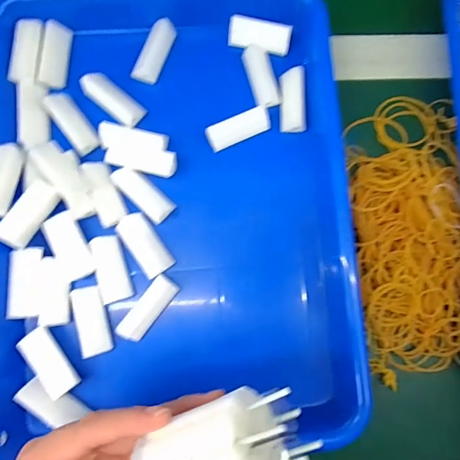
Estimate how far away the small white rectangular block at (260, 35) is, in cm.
29.7
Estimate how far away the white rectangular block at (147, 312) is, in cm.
26.3
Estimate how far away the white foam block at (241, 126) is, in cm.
28.0
